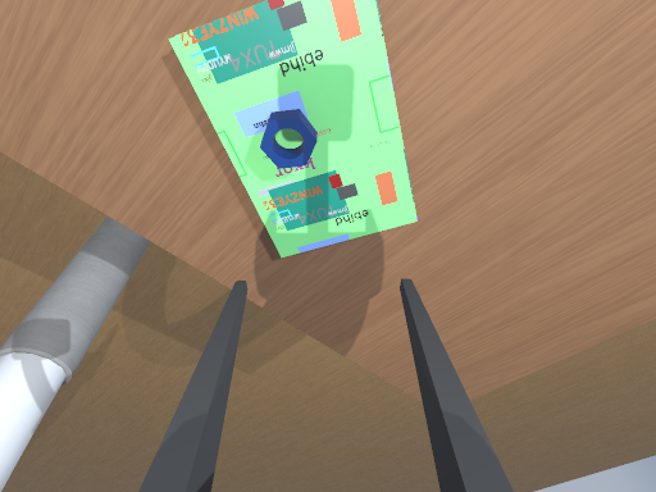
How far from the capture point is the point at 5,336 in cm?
186.4

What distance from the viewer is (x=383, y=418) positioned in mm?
2580

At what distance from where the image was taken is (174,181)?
12.85 inches

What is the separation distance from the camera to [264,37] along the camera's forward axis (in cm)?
24.6

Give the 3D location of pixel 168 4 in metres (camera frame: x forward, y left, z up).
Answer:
(0.244, 0.109, 0.166)

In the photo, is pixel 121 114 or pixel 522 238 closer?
pixel 121 114

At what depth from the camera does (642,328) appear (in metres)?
2.039

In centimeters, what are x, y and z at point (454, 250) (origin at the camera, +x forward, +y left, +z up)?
(39.1, -13.9, -0.5)

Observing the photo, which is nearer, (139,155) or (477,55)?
(477,55)

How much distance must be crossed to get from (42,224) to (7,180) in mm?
206

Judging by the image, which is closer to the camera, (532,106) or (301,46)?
(301,46)

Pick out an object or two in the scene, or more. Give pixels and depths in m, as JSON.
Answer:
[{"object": "book", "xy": [333, 95], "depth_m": 0.272}, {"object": "nut", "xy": [283, 153], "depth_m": 0.287}]

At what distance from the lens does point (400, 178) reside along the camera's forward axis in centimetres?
31.8

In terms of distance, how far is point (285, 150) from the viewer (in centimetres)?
29.2

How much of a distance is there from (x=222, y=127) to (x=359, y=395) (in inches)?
93.31

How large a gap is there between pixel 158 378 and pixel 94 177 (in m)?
2.189

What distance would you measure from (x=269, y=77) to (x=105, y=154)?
0.163 metres

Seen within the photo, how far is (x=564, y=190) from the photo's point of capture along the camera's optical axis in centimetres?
34.9
